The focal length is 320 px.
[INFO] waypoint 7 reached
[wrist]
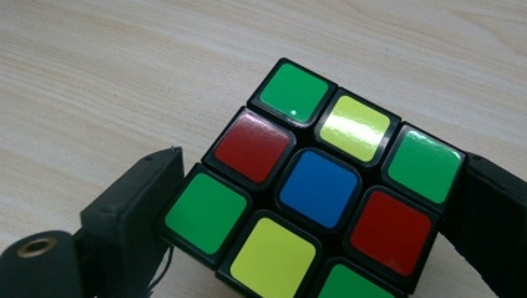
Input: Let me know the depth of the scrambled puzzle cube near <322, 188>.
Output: About 7.1 centimeters.
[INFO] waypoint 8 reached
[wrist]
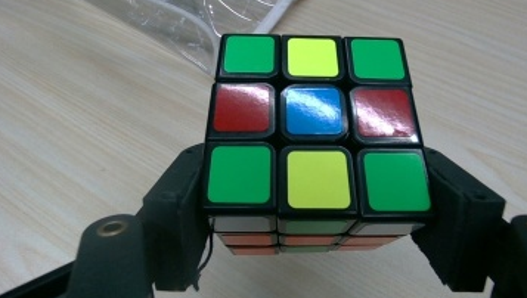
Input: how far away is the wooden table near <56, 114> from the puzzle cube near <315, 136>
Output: It's about 21.5 centimeters.
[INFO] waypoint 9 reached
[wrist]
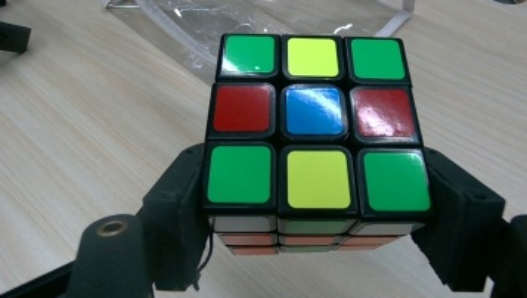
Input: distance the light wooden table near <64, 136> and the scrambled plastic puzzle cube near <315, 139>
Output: Looks like 23.8 centimeters.
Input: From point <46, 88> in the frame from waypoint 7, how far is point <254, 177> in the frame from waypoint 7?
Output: About 13.7 centimeters, straight-line.
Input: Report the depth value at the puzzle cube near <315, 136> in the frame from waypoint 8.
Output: Close to 8.1 centimeters.
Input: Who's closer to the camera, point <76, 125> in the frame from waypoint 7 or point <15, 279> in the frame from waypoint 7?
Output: It's point <15, 279> in the frame from waypoint 7.
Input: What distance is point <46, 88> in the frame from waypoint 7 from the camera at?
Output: Its depth is about 15.8 centimeters.
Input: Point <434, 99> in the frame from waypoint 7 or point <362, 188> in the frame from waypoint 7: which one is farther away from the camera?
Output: Point <434, 99> in the frame from waypoint 7 is further away.
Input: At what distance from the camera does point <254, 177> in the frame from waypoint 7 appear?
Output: 7.2 centimeters, roughly.
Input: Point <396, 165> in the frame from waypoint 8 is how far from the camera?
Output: 7.7 centimeters, roughly.
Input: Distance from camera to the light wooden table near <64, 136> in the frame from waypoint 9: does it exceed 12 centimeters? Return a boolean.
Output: true
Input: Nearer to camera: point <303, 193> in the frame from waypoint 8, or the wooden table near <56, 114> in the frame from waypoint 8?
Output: It looks like point <303, 193> in the frame from waypoint 8 is nearer.
